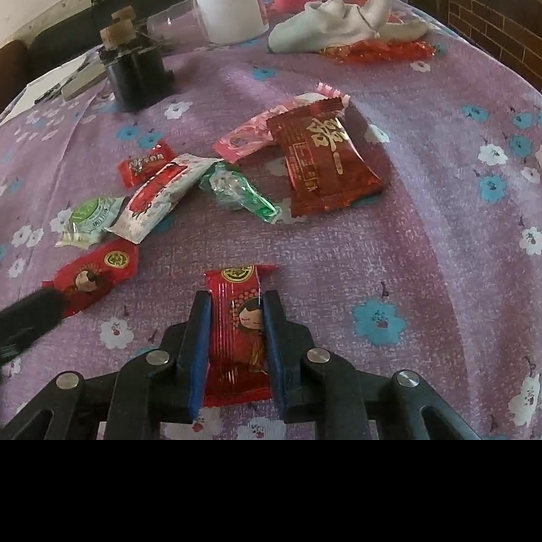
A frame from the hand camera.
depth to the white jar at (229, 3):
11.5 in.
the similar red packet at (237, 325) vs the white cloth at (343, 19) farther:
The white cloth.
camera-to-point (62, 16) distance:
43.5 in.
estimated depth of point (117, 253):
5.7 in.
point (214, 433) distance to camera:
3.8 in.
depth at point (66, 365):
4.6 in.
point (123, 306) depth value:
5.4 in.
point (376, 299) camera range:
4.8 in.
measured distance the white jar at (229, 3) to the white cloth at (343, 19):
5.9 in.
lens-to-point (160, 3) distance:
41.2 in.
